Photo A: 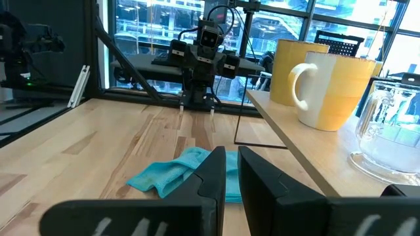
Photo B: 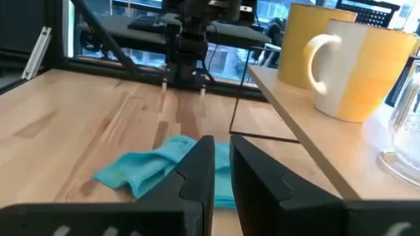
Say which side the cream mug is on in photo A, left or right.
right
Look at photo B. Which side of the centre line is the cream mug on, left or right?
right
